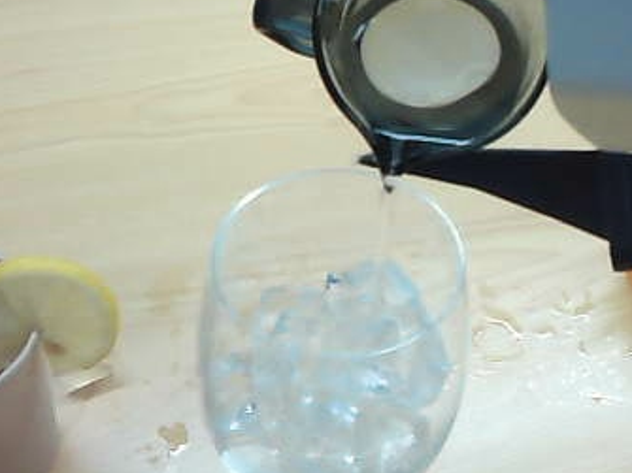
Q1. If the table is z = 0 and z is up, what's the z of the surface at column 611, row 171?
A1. About 225 millimeters

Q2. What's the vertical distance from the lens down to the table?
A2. About 365 millimeters

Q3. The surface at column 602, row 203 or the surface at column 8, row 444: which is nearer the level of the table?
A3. The surface at column 8, row 444

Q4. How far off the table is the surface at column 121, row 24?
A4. About 0 millimeters

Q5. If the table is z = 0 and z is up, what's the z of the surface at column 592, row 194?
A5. About 215 millimeters

